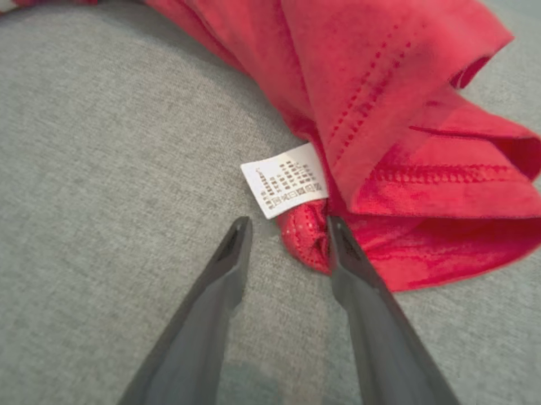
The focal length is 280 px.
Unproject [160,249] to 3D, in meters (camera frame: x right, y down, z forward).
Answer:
(-0.038, 0.016, 0.098)

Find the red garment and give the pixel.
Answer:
[396, 112]

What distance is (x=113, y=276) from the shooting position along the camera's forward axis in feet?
0.31

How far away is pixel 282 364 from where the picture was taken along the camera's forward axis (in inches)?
3.42

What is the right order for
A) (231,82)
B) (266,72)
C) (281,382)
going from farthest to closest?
(231,82) > (266,72) > (281,382)

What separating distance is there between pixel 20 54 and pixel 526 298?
0.802ft

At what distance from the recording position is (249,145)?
0.12m

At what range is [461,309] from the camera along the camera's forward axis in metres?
0.10

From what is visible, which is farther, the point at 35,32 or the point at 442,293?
the point at 35,32

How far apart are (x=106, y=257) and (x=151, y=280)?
18 mm

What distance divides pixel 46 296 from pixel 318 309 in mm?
90

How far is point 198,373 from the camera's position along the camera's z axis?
65mm

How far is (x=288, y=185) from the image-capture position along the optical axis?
0.328ft

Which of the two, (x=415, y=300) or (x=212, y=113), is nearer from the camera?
(x=415, y=300)

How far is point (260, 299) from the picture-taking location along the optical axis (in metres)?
0.09

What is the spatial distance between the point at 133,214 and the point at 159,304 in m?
0.03

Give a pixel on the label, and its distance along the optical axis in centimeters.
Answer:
[285,179], 10.1 centimeters

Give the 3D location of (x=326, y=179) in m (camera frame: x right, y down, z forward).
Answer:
(0.020, -0.008, 0.101)

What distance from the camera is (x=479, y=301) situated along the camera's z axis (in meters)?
0.10
